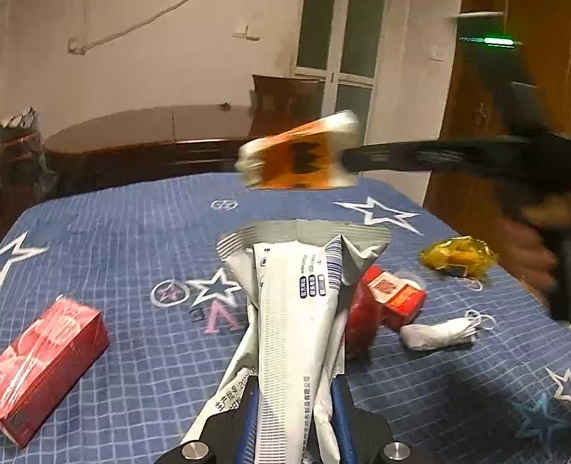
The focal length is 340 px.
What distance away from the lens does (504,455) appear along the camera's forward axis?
0.191 meters

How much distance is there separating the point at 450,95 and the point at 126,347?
2.157 meters

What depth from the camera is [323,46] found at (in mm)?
2117

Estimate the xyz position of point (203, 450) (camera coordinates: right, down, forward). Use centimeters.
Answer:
(-2.0, 4.9, 6.5)

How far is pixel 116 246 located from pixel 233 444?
1.356 ft

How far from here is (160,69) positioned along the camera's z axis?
1829 mm

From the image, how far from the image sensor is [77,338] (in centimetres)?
23.2

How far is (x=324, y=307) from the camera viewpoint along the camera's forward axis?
114 millimetres

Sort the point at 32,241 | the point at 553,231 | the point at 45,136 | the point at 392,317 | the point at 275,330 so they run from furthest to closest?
1. the point at 45,136
2. the point at 32,241
3. the point at 392,317
4. the point at 553,231
5. the point at 275,330

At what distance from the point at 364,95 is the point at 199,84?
3.808 feet

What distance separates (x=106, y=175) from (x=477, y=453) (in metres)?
1.082

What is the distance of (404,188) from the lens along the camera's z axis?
234.8 cm

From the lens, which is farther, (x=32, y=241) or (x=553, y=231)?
(x=32, y=241)

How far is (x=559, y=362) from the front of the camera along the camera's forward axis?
0.289 meters

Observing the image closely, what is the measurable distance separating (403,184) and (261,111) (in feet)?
3.812

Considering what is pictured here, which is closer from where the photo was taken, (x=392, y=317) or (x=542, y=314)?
(x=392, y=317)

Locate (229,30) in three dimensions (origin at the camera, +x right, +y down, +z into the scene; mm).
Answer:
(-347, -1269, 1848)

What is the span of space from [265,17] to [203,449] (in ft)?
7.580

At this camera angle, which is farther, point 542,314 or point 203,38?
point 203,38

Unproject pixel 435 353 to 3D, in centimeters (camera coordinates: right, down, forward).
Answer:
(14.8, 11.5, 29.9)

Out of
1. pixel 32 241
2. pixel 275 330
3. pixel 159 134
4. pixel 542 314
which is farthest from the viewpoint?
pixel 159 134

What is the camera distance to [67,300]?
265 millimetres

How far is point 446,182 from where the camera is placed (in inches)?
81.58
